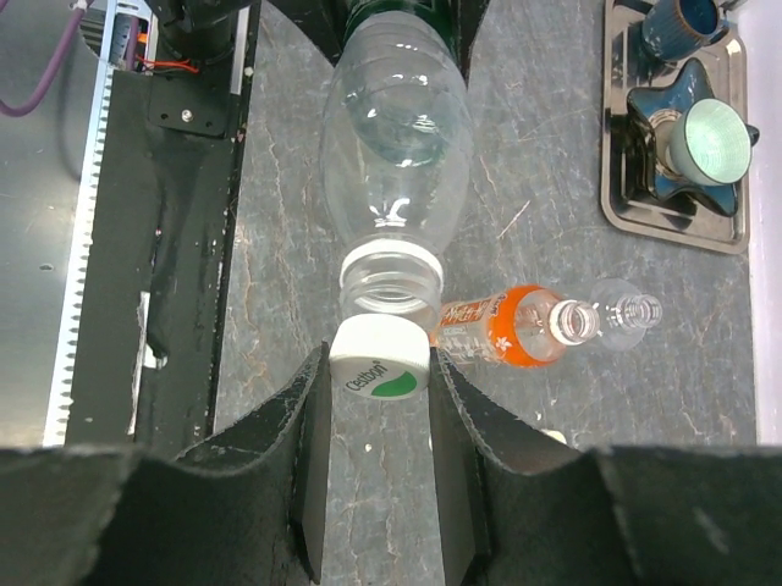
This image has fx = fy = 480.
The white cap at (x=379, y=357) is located 1.9 cm from the end effector's fingertips.
